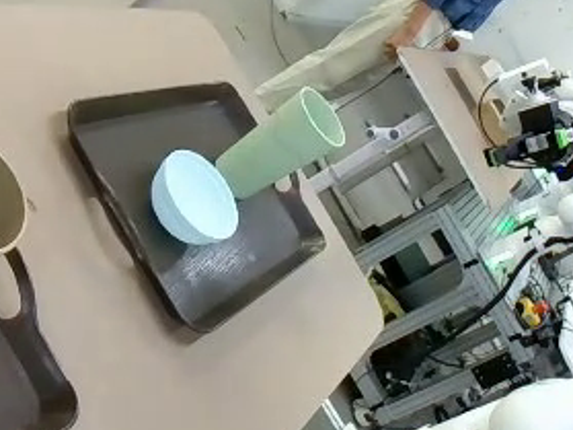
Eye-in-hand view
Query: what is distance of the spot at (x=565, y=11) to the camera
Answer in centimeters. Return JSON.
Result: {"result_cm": 452.7}
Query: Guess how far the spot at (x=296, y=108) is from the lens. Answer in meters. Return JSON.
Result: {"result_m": 0.894}
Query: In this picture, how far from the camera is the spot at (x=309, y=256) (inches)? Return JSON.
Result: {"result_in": 40.3}
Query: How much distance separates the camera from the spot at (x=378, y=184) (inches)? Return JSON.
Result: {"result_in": 152.7}
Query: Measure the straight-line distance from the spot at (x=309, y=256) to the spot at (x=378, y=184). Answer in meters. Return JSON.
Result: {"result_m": 2.897}
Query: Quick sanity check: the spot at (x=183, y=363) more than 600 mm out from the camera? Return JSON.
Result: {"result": true}
